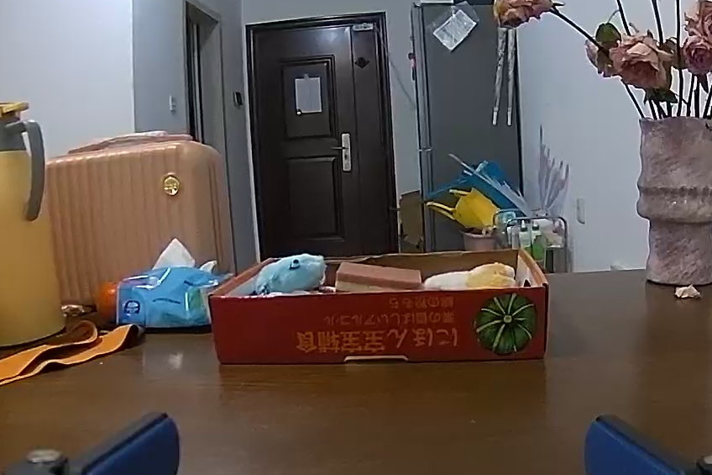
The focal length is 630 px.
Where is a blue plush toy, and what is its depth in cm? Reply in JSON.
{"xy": [306, 270], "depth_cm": 70.5}
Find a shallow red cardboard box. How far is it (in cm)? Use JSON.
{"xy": [478, 324], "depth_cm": 57.9}
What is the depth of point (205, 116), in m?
4.240
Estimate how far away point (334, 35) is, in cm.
498.4
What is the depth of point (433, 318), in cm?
58.3
